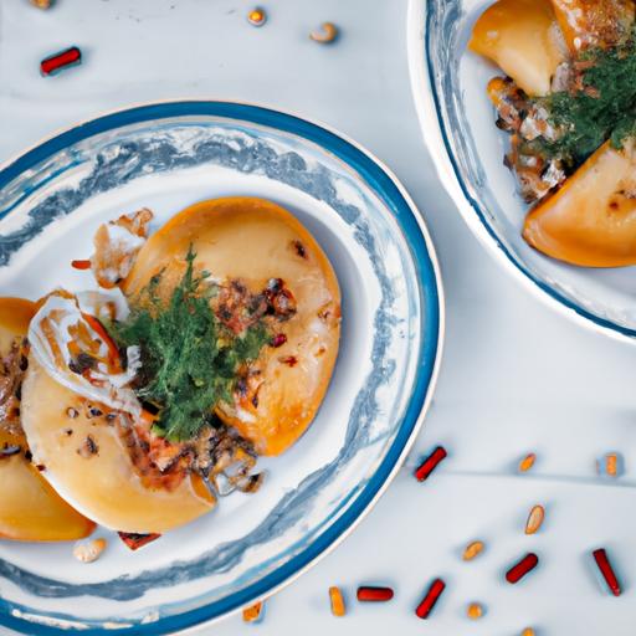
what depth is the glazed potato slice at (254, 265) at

47.6 centimeters

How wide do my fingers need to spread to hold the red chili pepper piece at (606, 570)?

0.5 centimeters

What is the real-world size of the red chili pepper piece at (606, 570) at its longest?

2.0 centimeters

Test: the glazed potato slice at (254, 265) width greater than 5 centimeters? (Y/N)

Y

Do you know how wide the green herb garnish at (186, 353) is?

5.4 centimeters

